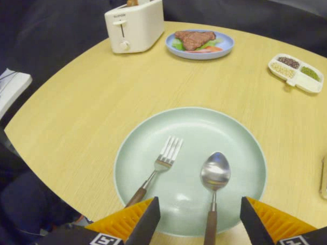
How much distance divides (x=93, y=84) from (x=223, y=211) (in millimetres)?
404

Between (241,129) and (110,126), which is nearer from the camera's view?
(241,129)

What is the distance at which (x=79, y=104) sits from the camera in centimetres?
35.7

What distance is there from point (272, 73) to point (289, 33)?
479mm

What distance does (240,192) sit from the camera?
0.625 ft

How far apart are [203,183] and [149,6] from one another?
1.560ft

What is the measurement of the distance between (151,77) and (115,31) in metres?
0.188

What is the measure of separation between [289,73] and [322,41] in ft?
1.740

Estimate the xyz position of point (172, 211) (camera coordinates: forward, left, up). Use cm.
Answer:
(19.2, -0.4, -12.8)

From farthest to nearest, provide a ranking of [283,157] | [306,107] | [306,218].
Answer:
1. [306,107]
2. [283,157]
3. [306,218]

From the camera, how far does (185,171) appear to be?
0.227 metres

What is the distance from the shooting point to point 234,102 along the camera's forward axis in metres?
0.311

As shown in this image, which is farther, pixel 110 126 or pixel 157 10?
pixel 157 10

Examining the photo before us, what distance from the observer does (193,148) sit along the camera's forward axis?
24.7 cm

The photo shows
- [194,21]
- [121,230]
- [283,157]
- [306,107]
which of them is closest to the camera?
[121,230]

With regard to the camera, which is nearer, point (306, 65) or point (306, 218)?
point (306, 218)

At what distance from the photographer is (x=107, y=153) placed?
26.7 centimetres

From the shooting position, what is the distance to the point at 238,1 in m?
0.544

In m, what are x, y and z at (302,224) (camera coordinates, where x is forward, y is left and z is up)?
(0.062, -0.081, -0.076)

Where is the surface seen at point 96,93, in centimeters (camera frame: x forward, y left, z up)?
(37.2, 15.9, 7.5)

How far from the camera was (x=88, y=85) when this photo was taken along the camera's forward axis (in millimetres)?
399

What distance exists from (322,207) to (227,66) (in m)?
0.409

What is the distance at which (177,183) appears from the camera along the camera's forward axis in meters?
0.218
